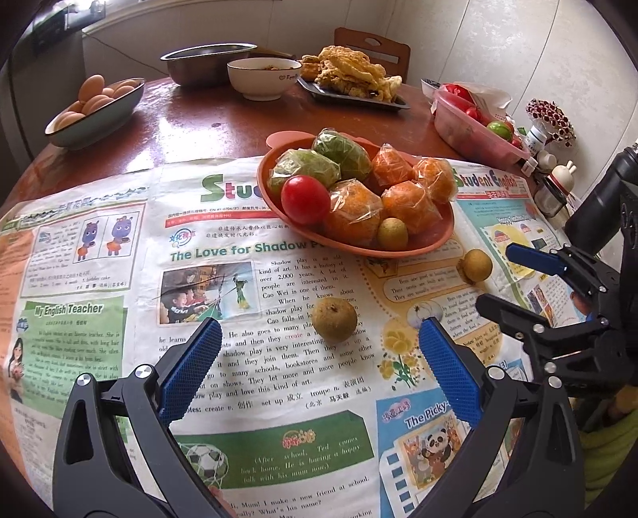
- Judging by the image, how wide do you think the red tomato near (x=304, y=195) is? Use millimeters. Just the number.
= 29
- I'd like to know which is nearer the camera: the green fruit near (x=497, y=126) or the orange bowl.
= orange bowl
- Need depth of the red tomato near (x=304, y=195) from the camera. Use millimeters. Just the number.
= 130
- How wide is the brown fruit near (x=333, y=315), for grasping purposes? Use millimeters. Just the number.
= 25
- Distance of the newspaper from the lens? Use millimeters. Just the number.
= 126
